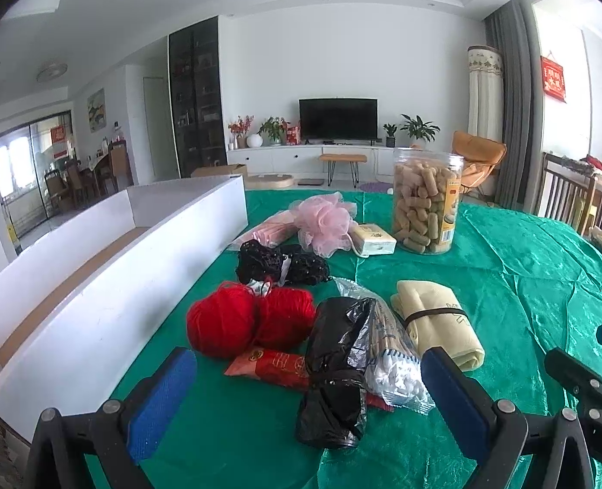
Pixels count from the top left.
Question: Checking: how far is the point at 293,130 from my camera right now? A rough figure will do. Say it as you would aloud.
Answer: Two hundred eighty-nine centimetres

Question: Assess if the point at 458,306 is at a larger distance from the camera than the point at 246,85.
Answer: No

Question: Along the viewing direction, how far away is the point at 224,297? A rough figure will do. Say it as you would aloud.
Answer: Twenty-one centimetres

